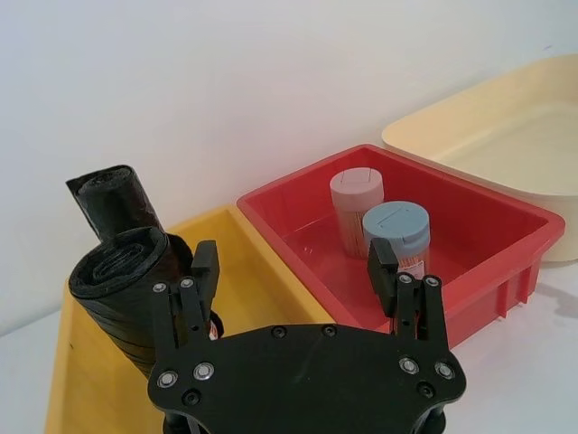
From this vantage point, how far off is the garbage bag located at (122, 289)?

About 15.5 cm.

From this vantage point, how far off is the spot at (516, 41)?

About 60.5 cm.

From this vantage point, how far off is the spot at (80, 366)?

About 27.7 cm.

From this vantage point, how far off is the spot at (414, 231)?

About 26.1 cm.

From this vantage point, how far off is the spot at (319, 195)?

About 43.7 cm.

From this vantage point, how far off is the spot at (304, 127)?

About 46.4 cm.

